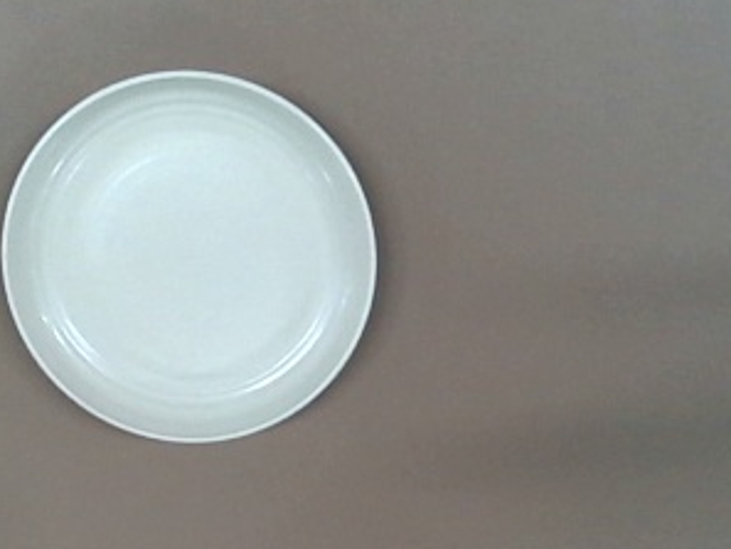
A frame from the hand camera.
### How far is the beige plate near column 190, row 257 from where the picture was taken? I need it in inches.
Around 20.7 in.

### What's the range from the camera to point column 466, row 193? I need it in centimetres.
Around 53.8 cm.

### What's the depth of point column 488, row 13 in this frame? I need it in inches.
Around 20.6 in.

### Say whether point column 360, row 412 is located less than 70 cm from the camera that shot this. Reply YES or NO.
YES.

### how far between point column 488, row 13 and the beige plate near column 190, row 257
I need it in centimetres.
Around 20.1 cm.

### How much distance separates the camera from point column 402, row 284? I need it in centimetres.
Around 54.3 cm.

